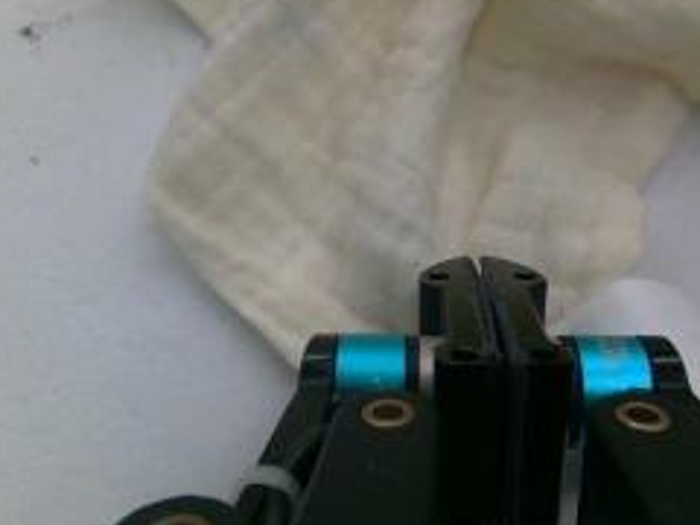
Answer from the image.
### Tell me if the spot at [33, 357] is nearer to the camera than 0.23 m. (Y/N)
Y

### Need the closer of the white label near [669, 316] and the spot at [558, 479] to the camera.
The spot at [558, 479]

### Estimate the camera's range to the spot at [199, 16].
0.160 m

